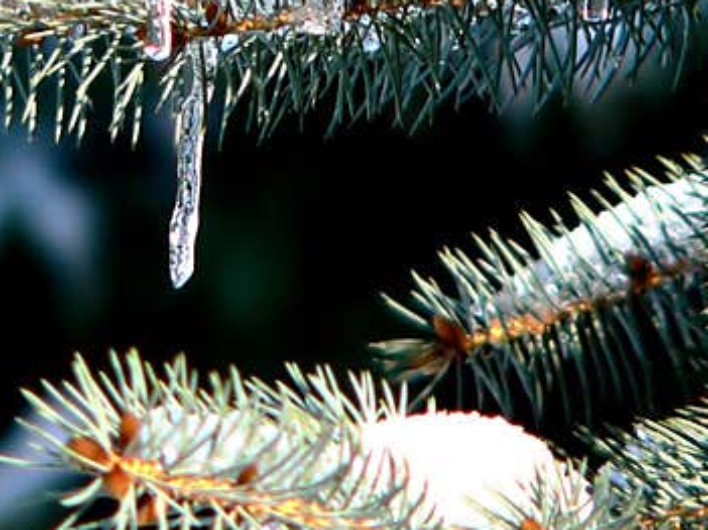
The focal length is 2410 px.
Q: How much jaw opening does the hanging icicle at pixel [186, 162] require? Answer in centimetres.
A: 0.5 cm
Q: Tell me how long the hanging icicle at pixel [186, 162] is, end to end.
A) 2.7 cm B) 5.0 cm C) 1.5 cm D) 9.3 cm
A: B
